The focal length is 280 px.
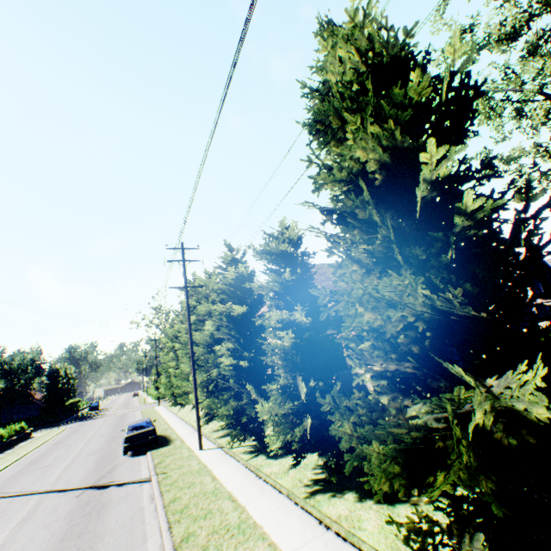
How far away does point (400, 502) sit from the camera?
686cm

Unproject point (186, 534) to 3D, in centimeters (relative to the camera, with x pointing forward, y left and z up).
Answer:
(704, 228, -661)

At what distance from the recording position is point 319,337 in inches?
372

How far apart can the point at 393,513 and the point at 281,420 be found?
3.50 metres

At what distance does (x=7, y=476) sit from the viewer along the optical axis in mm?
16984

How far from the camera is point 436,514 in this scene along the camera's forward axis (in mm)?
6172

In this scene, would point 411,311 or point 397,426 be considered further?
point 397,426

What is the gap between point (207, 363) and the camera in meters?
19.0

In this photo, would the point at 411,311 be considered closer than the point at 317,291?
Yes

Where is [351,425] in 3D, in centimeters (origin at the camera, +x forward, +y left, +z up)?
(450, -125, -246)

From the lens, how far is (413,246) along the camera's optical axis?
174 inches

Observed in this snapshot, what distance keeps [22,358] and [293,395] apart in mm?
62767

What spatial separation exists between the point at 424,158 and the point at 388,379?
4.82m

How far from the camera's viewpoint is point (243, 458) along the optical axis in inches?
478

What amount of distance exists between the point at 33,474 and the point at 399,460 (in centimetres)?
2183

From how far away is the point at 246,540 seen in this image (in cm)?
635

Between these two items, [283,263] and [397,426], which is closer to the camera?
[397,426]

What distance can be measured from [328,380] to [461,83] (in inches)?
319

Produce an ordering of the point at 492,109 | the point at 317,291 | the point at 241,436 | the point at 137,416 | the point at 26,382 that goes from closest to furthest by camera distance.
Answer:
the point at 317,291 < the point at 241,436 < the point at 492,109 < the point at 137,416 < the point at 26,382

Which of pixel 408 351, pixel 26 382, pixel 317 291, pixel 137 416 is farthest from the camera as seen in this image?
pixel 26 382

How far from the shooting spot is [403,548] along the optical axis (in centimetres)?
536

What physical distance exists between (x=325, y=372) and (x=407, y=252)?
6246 mm

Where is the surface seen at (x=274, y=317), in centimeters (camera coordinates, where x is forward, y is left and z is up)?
(900, 4, -136)
